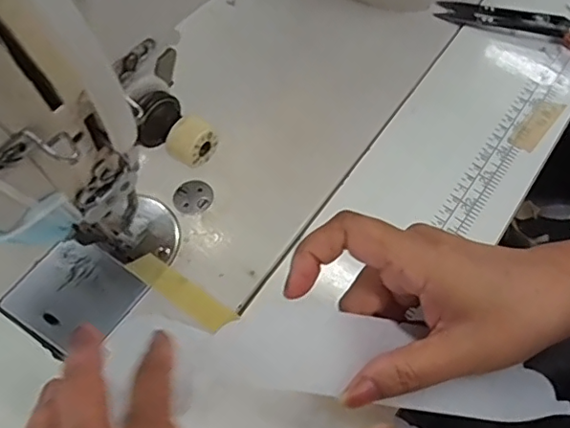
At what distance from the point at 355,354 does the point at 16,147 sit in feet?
0.526

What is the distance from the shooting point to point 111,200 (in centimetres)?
28.6

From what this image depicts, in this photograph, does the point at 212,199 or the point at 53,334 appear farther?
the point at 212,199

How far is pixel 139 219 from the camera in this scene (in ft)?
1.180

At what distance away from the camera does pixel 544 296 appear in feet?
0.784

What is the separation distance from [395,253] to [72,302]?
20.0cm

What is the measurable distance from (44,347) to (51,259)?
53 mm

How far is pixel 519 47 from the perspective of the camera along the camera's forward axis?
0.400 m

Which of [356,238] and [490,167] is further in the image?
[490,167]

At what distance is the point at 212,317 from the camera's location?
1.083ft

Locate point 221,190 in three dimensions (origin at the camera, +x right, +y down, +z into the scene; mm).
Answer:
(-38, -15, 371)

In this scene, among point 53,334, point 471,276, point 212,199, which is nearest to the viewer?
point 471,276

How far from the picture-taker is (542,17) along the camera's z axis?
0.401m

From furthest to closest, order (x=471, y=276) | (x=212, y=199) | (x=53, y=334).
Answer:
(x=212, y=199), (x=53, y=334), (x=471, y=276)

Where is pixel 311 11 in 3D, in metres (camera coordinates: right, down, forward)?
(0.024, -0.160, 0.441)

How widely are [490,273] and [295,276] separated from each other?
8.9 centimetres

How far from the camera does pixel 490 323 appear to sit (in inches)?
9.15

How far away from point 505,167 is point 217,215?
19.5cm

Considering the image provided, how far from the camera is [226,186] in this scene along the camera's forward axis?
0.373m

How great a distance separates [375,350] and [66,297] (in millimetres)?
188

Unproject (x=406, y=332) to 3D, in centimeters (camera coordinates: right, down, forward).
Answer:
(6.1, 5.9, 26.3)

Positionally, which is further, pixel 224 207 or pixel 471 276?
pixel 224 207

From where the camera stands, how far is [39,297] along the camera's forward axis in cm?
34.7
